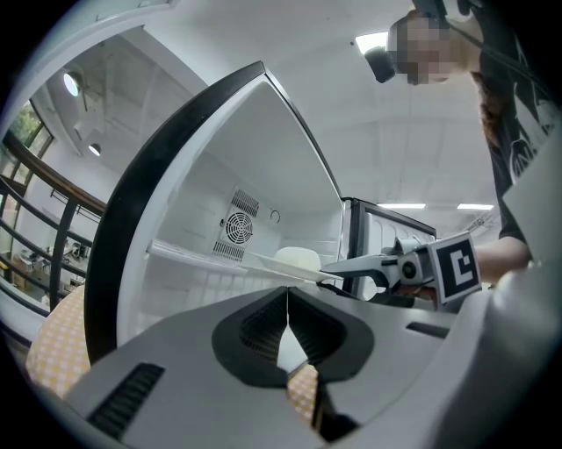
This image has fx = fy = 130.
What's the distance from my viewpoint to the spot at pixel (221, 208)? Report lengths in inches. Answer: 12 inches
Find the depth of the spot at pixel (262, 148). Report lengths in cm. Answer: 24 centimetres
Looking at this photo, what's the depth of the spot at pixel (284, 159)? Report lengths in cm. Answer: 26 centimetres
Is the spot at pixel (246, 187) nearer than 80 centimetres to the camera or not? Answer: yes
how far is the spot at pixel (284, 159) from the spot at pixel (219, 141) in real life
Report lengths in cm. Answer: 14 centimetres
